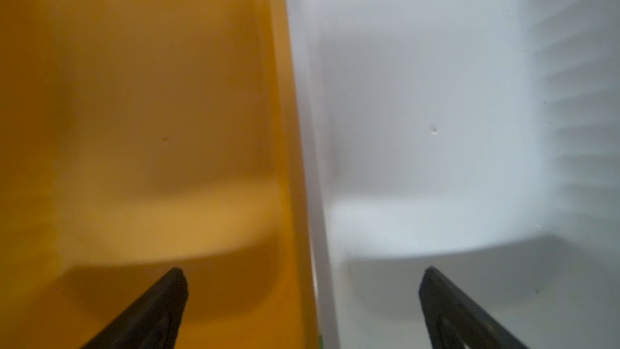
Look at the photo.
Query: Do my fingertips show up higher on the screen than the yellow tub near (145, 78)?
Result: No.
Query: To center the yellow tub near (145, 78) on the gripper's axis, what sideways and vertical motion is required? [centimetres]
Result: Shift 9.6 centimetres to the left and 5.2 centimetres up.
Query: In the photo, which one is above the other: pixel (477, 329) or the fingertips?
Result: In the photo, the fingertips are above pixel (477, 329).
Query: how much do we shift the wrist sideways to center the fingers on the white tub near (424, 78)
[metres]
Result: That's 0.076 metres to the right.
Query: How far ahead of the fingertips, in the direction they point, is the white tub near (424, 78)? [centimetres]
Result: 8.5 centimetres in the pointing direction.
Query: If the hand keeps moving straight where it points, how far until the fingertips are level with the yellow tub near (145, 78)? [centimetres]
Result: That'd be 9.1 centimetres.
